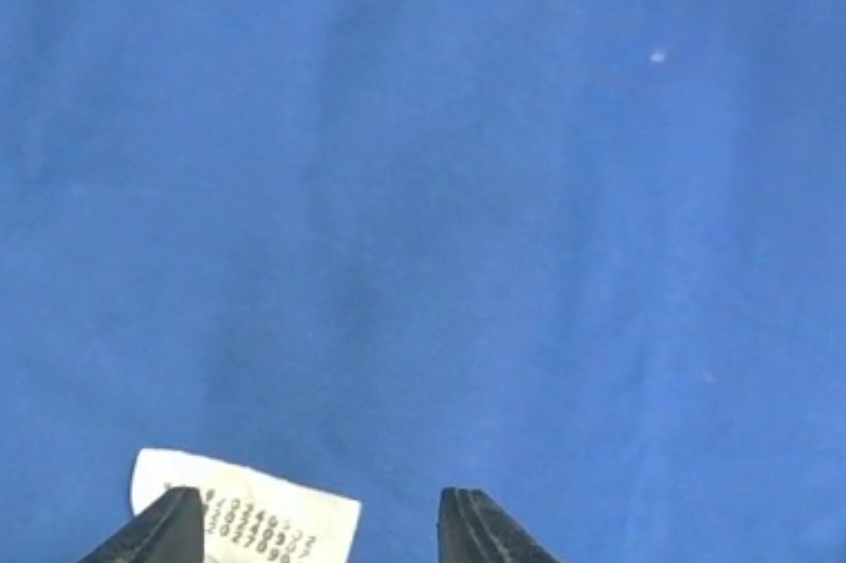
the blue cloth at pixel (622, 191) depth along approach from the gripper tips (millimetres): 130
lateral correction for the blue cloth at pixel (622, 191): right
